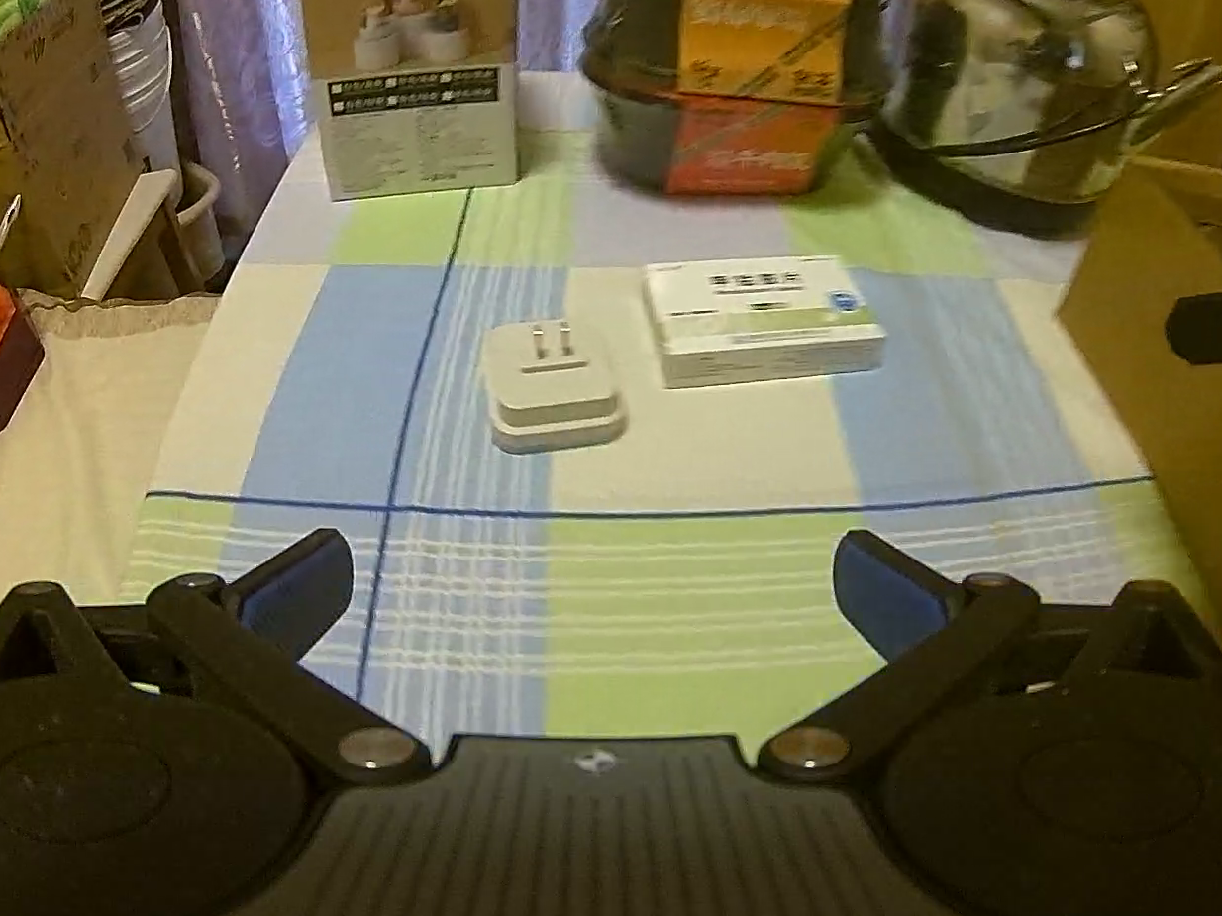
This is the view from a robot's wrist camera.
I'd like to know the width of the white plug adapter. (in m)
0.06m
how far apart the steel kettle at (x=1030, y=84) and the cardboard box at (x=61, y=152)
(in m)
1.16m
distance from camera to the cardboard box at (x=61, y=152) in m?
0.84m
Which is at less depth: the white plug adapter or the steel kettle?
the white plug adapter
